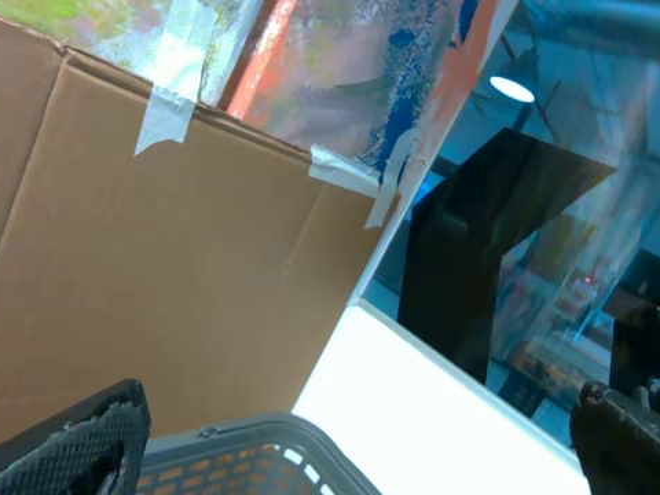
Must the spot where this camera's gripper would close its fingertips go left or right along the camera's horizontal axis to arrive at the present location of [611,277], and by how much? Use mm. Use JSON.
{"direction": "right", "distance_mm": 434}

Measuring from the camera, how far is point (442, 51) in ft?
2.433

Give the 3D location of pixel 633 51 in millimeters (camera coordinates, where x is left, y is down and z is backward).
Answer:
(-483, -313, -677)

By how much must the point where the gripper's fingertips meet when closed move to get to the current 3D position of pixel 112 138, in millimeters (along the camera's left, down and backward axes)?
(217, -141, -354)

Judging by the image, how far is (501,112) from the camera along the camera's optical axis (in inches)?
31.81

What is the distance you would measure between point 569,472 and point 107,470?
773 mm

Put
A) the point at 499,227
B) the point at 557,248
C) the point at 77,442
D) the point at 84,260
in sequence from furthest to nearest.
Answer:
the point at 499,227 > the point at 557,248 > the point at 84,260 > the point at 77,442

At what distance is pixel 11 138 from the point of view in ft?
1.299

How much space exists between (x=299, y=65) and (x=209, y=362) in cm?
45.5

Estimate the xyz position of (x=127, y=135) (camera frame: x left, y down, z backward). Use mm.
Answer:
(202, -112, -458)

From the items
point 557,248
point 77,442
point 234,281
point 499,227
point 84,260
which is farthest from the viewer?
point 499,227

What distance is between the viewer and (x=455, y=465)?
76.7 cm

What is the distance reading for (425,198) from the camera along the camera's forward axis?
0.882 m

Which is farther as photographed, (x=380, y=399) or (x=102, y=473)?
(x=380, y=399)

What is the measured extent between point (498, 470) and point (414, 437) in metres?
0.157

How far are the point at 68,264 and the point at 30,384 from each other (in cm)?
15.2

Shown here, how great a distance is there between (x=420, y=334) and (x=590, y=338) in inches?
11.75

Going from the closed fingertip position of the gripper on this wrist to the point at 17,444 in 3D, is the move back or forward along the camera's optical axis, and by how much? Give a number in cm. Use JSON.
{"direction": "back", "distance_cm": 2.5}

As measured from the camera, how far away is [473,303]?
0.797 meters

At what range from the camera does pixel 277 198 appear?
2.093 ft

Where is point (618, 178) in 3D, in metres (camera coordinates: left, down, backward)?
(-0.456, -0.110, -0.675)

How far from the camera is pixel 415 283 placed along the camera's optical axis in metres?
0.872

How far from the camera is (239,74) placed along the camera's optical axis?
1.712ft

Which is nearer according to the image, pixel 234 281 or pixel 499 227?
pixel 234 281

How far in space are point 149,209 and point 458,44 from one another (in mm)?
584

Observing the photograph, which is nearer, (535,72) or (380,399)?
(535,72)

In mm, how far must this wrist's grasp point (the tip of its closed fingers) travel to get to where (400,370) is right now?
805
